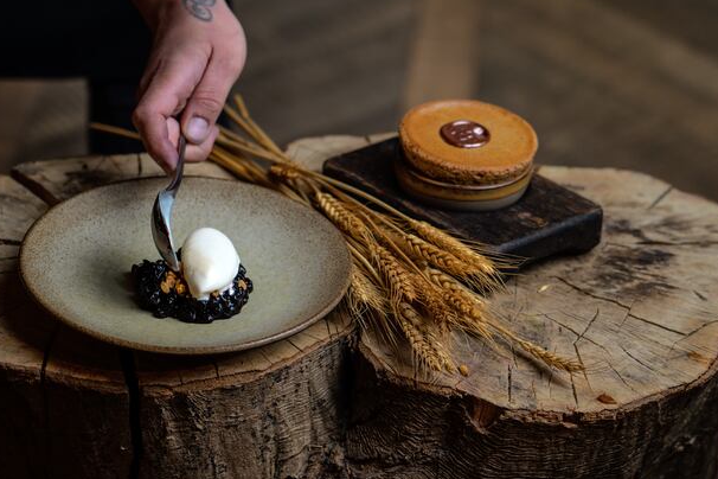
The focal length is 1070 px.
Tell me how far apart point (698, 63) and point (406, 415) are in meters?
2.38

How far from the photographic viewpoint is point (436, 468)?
3.94 ft

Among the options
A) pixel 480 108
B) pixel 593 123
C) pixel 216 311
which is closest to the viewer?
pixel 216 311

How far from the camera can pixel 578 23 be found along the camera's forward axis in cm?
344

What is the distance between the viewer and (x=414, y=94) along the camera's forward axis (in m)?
3.00

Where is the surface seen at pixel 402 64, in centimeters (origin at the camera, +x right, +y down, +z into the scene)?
(13, -52, 316)

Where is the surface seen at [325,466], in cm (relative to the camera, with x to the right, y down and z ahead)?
(-4, 26, 125)

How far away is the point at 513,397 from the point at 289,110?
1885 millimetres

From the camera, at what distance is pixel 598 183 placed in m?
1.50

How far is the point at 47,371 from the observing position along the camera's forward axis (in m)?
1.10

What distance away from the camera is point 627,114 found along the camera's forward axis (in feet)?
9.77

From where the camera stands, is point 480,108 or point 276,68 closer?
point 480,108

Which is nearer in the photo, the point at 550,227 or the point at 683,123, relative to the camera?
the point at 550,227

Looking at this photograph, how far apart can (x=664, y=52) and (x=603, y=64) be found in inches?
8.0

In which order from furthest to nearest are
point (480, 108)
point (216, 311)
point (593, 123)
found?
1. point (593, 123)
2. point (480, 108)
3. point (216, 311)

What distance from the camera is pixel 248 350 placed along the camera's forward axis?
111 centimetres

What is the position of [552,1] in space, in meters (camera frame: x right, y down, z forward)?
(0.64, -0.78, 3.55)

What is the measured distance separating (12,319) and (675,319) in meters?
0.75

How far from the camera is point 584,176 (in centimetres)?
152

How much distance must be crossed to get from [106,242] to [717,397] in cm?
73

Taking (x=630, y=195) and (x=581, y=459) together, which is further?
(x=630, y=195)

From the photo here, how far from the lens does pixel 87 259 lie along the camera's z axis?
1187 millimetres

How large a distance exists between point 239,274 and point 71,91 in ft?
6.73
